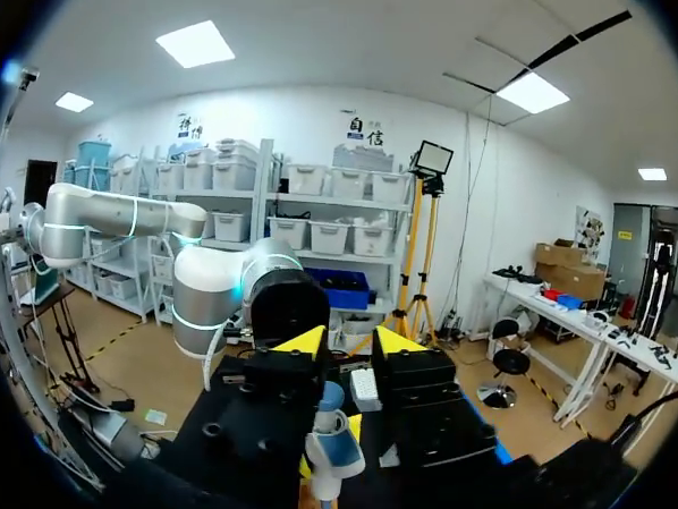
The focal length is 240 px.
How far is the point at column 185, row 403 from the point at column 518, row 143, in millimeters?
Around 4294 millimeters, point to point.

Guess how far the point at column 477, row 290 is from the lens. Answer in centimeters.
Looks like 249.8 centimeters.

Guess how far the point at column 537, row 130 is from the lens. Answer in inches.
About 75.4 inches.

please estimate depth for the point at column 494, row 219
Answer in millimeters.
It's 2364 millimeters away.

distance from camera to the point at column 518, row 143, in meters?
The depth is 2.205 meters.

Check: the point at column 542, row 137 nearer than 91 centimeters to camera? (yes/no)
no

